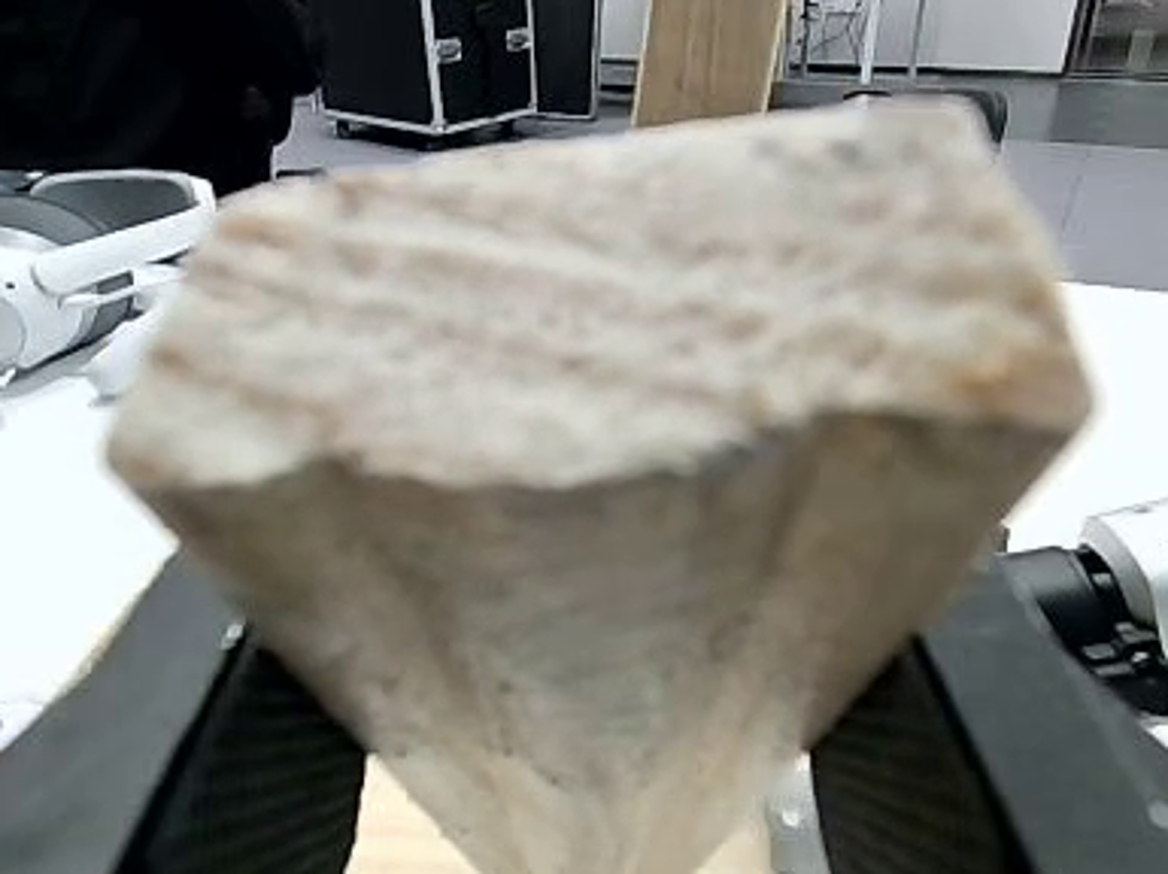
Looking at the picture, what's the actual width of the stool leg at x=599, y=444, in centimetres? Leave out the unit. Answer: 5.6
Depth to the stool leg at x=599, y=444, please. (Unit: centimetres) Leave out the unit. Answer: 4.5
